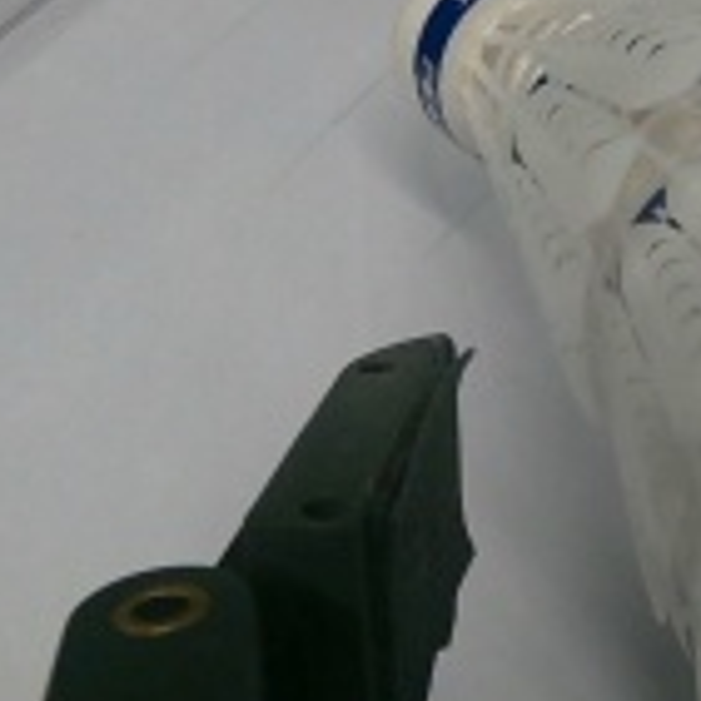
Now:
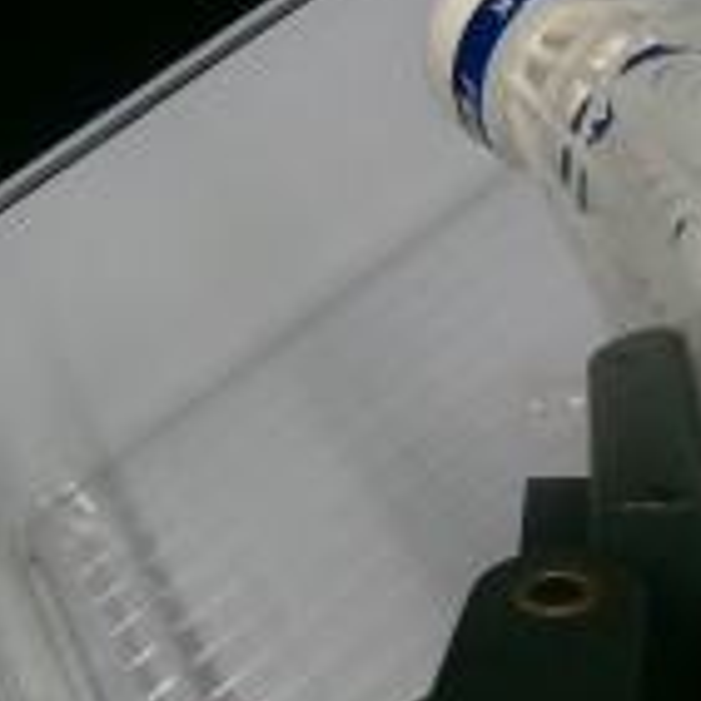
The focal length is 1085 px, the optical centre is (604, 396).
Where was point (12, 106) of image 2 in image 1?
out of view
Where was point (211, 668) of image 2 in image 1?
out of view
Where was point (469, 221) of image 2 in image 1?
out of view
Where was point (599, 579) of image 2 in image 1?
on the gripper
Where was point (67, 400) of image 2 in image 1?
out of view
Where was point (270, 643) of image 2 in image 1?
out of view
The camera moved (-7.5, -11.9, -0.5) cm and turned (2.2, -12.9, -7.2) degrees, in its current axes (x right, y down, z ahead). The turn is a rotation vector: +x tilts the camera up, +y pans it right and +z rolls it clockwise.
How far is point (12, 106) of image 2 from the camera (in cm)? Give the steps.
In image 1: out of view, so can't triangulate
Depth: about 38.3 cm
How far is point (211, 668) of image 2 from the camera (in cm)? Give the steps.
In image 1: out of view, so can't triangulate
Depth: about 24.3 cm
